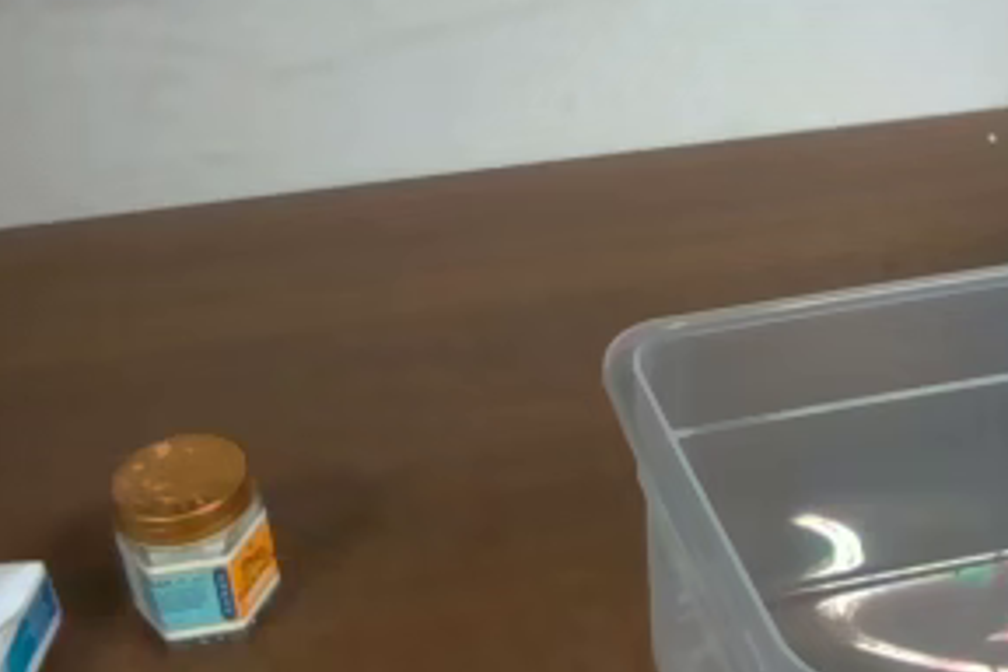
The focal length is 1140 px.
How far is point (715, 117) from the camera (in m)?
0.646
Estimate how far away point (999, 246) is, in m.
0.522
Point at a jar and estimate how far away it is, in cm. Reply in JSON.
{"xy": [194, 537], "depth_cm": 31.8}
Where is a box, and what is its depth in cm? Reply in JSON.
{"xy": [995, 456], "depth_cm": 32.2}
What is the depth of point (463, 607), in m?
0.342
